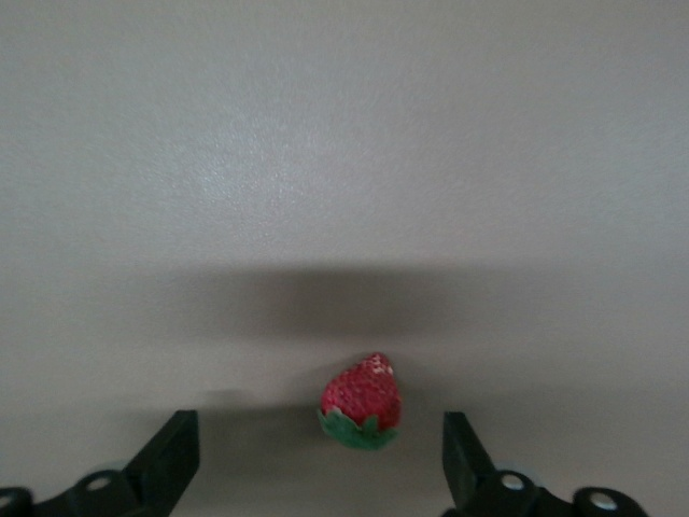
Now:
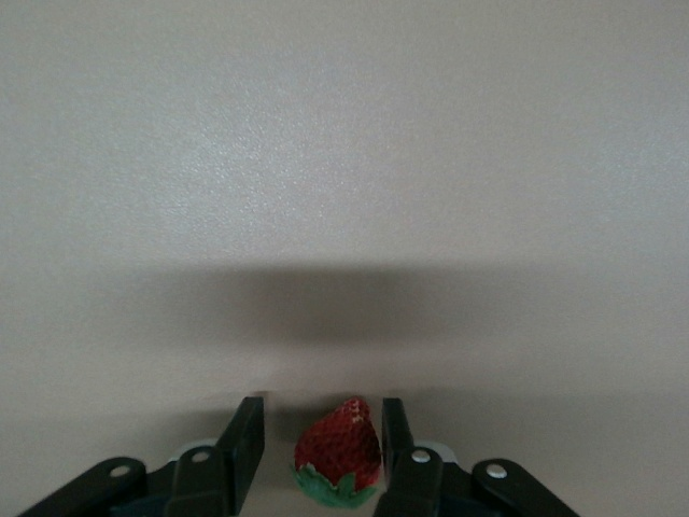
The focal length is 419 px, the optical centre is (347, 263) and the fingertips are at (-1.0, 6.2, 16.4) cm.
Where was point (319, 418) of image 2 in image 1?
[343, 371]
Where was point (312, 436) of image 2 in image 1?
[337, 386]
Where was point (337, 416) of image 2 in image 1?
[360, 368]
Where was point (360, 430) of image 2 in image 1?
[381, 380]
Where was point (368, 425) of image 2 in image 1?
[389, 377]
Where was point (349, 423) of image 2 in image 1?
[371, 374]
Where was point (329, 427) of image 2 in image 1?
[353, 377]
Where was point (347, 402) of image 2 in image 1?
[368, 356]
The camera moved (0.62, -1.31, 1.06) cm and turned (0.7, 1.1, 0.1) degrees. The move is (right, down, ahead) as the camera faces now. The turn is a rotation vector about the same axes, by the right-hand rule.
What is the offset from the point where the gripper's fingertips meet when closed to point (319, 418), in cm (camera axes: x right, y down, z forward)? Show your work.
In image 1: (343, 371)
Lens distortion: small
Without the rotation = (343, 371) rotated by (-0.7, -1.1, -0.1) degrees = (335, 377)
Shift in y = 377 - 418 = -41 px
Pixels from centre = 377 - 263 = 114 px
Depth = (focal length × move down - pixels from centre × move ahead) / shift = (419 × (-1.31) - 114 × 1.06) / (-41) = (-548.89 - 120.84) / (-41) = -669.73 / (-41) = 16.3 cm
Right of the camera = (x - centre x) × depth / focal length = (319 - 347) × 16.3 / 419 = -1.1 cm
Down from the camera = (y - centre y) × depth / focal length = (418 - 263) × 16.3 / 419 = 6.0 cm
From the fingertips = (right, down, depth) - fingertips = (-1.1, 6.0, 16.3) - (-1.0, 6.2, 16.4) = (-0.1, -0.2, -0.1) cm
If I closed now, would that point be between the fingertips? yes
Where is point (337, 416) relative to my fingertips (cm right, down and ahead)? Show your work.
In image 1: (360, 368)
Lens distortion: small
Without the rotation = (360, 368) rotated by (-0.7, -1.1, -0.1) degrees = (352, 373)
Shift in y = 373 - 416 = -43 px
Pixels from centre = 373 - 263 = 110 px
Depth = (focal length × move down - pixels from centre × move ahead) / shift = (419 × (-1.31) - 110 × 1.06) / (-43) = (-548.89 - 116.6) / (-43) = -665.49 / (-43) = 15.5 cm
Right of the camera = (x - centre x) × depth / focal length = (337 - 347) × 15.5 / 419 = -0.4 cm
Down from the camera = (y - centre y) × depth / focal length = (416 - 263) × 15.5 / 419 = 5.7 cm
From the fingertips = (right, down, depth) - fingertips = (-0.4, 5.7, 15.5) - (-1.0, 6.2, 16.4) = (0.6, -0.5, -0.9) cm
If I closed now, would that point be between the fingertips? yes
